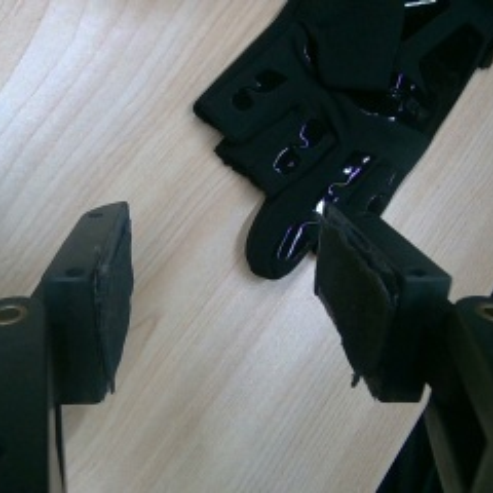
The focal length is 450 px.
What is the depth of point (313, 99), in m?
0.205
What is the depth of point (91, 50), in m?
0.205
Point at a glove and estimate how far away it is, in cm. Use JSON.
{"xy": [329, 103], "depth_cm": 20.6}
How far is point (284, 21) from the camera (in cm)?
21.4
